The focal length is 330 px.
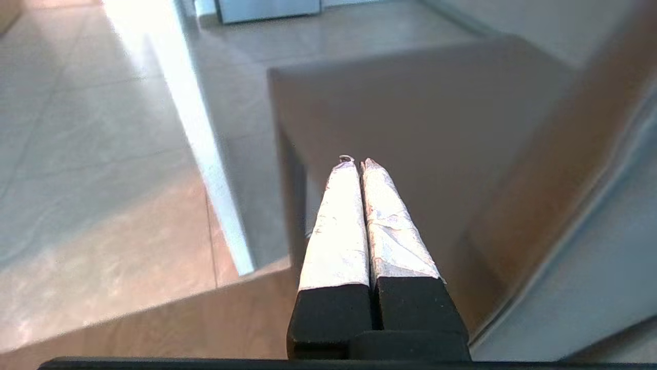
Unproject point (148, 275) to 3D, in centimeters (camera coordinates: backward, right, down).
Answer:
(-86.9, -48.7, 22.7)

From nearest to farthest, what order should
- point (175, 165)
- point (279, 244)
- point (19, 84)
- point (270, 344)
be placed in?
point (270, 344) < point (279, 244) < point (175, 165) < point (19, 84)

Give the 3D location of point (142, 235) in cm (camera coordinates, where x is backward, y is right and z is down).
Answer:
(-96.1, -55.5, 13.2)

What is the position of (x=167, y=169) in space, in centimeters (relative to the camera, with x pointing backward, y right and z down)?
(-116.4, -58.2, -7.1)

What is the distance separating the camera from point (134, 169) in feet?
3.789

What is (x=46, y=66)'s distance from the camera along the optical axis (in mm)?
1653

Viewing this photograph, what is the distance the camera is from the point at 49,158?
1167 millimetres

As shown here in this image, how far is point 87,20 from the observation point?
82.39 inches

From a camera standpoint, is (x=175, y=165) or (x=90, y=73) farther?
(x=90, y=73)

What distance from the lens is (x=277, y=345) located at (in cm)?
75.4

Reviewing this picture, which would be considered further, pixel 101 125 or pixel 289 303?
pixel 101 125

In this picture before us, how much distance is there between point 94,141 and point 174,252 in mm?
676

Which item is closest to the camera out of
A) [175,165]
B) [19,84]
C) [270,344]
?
[270,344]

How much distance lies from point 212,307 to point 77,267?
1.300 ft

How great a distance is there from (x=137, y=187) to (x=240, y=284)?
53.4 centimetres

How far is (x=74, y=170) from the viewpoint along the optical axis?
3.716 feet

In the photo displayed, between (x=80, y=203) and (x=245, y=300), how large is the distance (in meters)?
0.649

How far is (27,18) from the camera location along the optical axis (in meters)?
2.050

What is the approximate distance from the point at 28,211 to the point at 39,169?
0.685 ft

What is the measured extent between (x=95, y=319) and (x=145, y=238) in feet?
0.799

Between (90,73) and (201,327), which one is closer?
(201,327)

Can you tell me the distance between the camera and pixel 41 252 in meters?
0.895

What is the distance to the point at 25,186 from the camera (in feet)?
3.490
